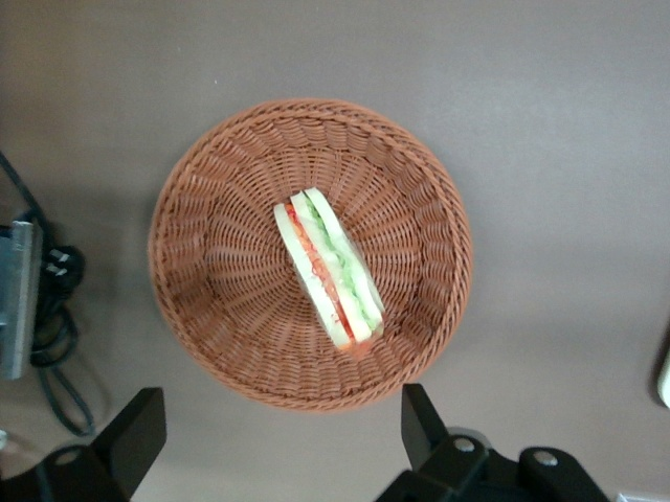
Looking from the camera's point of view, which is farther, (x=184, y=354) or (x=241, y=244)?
(x=184, y=354)

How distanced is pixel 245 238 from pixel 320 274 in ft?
0.38

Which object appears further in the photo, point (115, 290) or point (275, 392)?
point (115, 290)

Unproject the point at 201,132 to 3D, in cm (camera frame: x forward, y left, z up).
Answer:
(39.3, 13.3, 12.1)

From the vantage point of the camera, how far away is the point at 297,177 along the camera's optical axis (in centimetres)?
38.8

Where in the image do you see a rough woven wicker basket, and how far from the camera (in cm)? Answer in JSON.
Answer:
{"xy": [243, 261], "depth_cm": 40.5}

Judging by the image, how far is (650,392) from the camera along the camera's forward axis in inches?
17.38

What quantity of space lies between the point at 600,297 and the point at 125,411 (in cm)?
44.8

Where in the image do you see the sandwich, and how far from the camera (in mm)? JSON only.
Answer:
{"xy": [329, 269], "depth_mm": 323}

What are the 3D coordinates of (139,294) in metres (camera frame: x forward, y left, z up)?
(0.435, 0.213, -0.041)

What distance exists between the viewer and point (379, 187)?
1.266ft

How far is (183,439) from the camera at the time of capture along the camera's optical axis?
47.8 centimetres

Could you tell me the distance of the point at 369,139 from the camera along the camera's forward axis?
1.145 feet

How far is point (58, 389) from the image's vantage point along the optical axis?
1.524 ft

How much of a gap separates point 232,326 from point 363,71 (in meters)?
0.28

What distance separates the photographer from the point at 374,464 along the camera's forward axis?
1.563 ft

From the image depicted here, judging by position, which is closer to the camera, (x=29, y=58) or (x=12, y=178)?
(x=29, y=58)

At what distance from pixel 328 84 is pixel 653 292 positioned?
1.280ft

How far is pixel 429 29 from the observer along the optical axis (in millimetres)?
365
